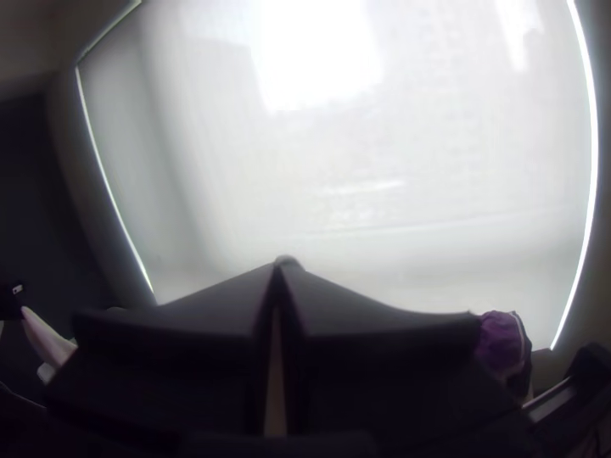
Does the point at (x=423, y=46) appear closer to the camera than the point at (x=462, y=270) in this picture? Write 1 for yes and 0 for no.
1
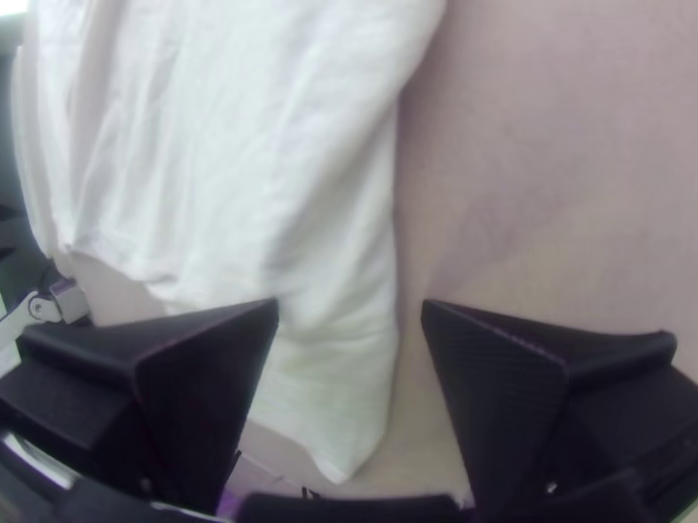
Does the point at (x=515, y=304) appear closer to the camera than the point at (x=130, y=254) in this picture? Write 1 for yes and 0 for no.
1
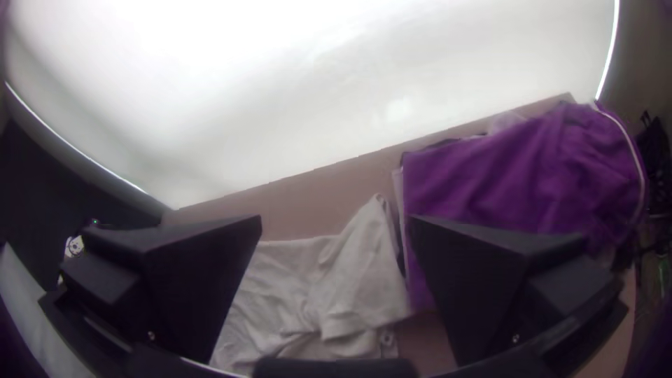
Does the point at (x=499, y=106) appear closer to the camera than the point at (x=337, y=300) in this picture? Write 1 for yes and 0 for no.
0
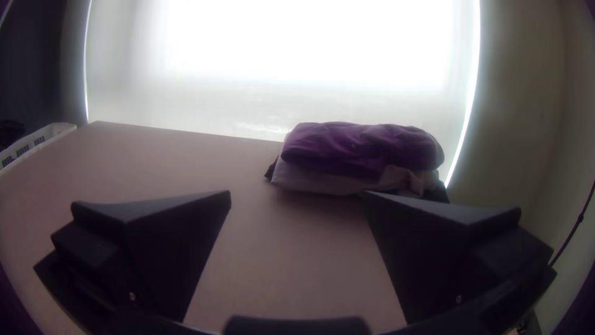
Does the point at (x=440, y=160) appear closer to the camera than the point at (x=352, y=97) in this picture? Write 1 for yes and 0 for no.
1
